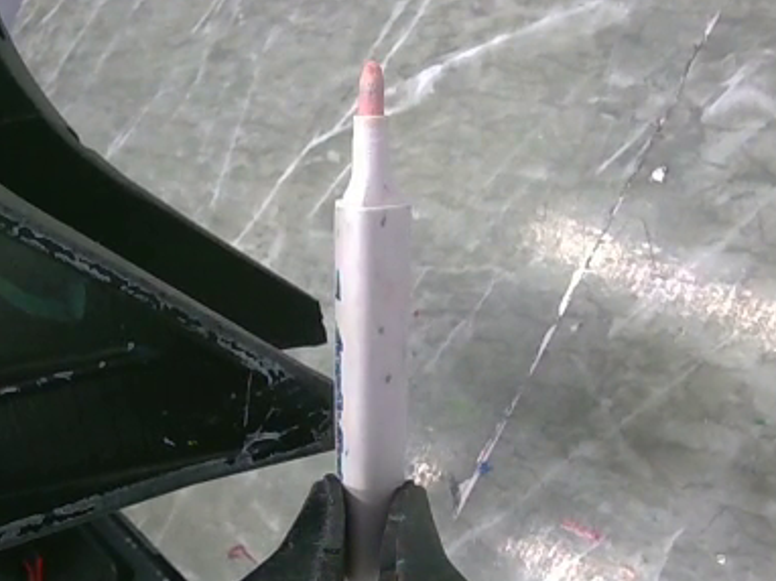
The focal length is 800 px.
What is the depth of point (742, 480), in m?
0.256
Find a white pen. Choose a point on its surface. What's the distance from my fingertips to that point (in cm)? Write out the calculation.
Where the fingertips would meet: at (370, 503), depth ≈ 14.9 cm
White pen: at (372, 216), depth ≈ 12.2 cm
Forward = object depth - fingertip depth = 12.2 - 14.9 = -2.7 cm
Right of the fingertips ≈ 0.1 cm
Down from the fingertips ≈ -4.7 cm
Total distance = √(forward² + right² + down²) = √((-2.7)² + 0.1² + (-4.7)²) = 5.4 cm
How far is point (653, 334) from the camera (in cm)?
27.9
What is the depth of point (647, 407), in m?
0.276
